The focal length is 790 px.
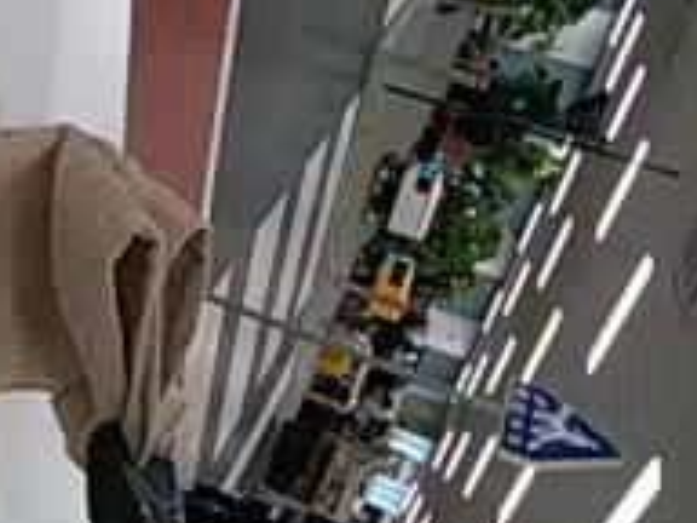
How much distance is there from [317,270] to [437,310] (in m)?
2.888

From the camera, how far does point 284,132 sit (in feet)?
14.416

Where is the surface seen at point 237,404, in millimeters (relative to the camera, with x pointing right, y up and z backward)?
(-833, -1064, -5806)

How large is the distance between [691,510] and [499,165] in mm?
5567

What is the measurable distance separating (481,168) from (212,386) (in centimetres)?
543.4

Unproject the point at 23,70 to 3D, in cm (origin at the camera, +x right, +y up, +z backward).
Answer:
(-18.2, 10.8, -41.6)

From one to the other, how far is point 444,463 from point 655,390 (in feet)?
12.322

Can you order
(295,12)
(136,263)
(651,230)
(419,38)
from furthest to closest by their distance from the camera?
1. (419,38)
2. (651,230)
3. (295,12)
4. (136,263)

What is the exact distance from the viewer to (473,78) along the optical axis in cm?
933.0

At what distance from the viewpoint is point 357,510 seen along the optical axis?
352.09 inches

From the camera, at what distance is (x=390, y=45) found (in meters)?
6.572

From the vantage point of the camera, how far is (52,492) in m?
0.673

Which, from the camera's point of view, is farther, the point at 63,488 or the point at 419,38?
the point at 419,38

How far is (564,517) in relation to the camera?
6147 millimetres

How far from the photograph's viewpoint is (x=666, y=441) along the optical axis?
506.9 centimetres

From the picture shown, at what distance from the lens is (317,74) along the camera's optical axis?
4.656 metres

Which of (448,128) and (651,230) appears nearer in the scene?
(651,230)

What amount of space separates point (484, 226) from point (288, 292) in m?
4.042

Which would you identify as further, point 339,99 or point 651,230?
point 651,230

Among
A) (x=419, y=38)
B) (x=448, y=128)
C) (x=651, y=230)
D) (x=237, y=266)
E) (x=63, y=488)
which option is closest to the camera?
(x=63, y=488)

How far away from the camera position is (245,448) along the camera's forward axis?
6779 millimetres

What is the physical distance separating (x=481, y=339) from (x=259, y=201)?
5.575m

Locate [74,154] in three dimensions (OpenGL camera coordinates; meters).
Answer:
(-0.143, 0.056, -0.394)
